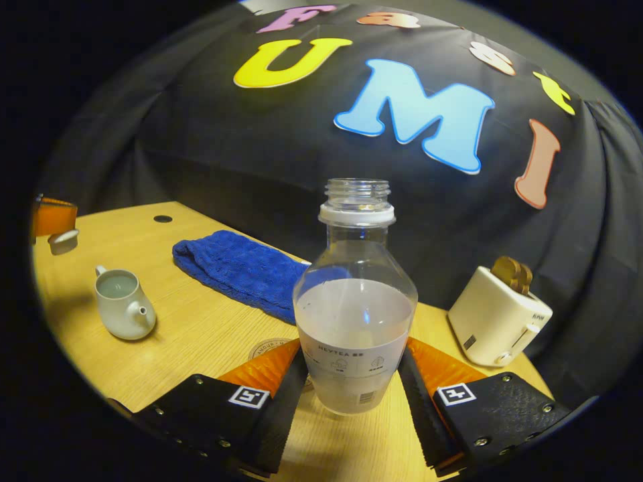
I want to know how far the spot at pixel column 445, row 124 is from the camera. Roughly 343 mm from the viewpoint.
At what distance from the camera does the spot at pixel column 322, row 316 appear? Roughly 74 mm.
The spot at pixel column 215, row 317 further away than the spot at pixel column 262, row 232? No
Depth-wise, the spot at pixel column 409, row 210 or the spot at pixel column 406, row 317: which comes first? It's the spot at pixel column 406, row 317.
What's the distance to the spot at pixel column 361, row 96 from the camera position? Estimated at 374 mm.
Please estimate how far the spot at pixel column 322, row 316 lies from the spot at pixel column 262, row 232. Close to 494 mm.
